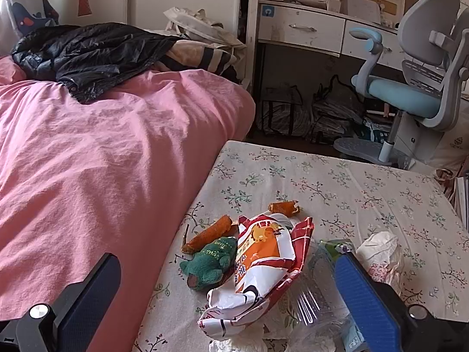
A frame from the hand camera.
Query: Any idea how far the green plush toy @ (207, 267) is from the pink duvet @ (10, 189)?
A: 277 mm
B: 73 mm
C: 142 mm
Result: A
Query: How much does the green plush toy @ (207, 267) measure along its longest side?
A: 132 mm
B: 62 mm
Result: B
